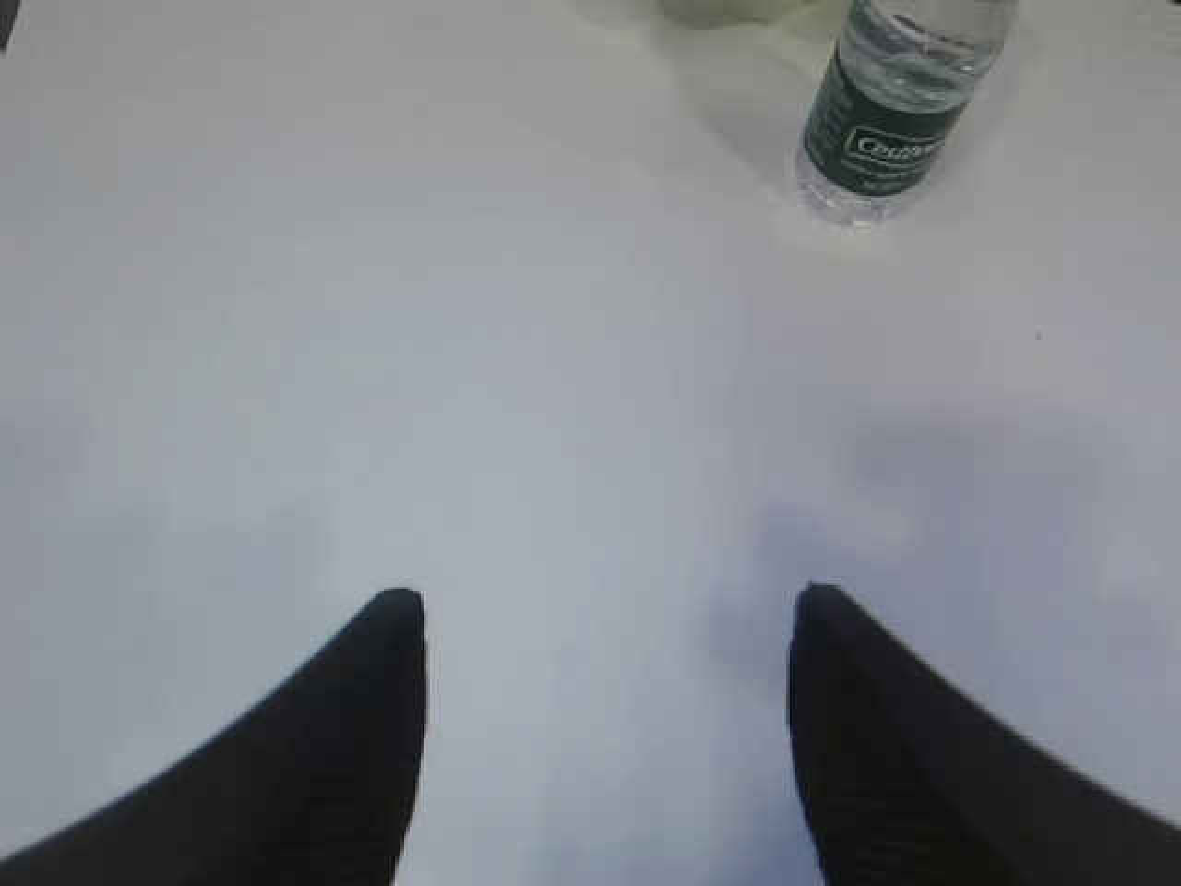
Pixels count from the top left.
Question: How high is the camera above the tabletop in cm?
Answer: 37 centimetres

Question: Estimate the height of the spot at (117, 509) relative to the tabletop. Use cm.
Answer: 0 centimetres

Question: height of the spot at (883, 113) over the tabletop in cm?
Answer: 8 centimetres

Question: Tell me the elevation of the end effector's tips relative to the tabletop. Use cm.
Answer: 24 centimetres

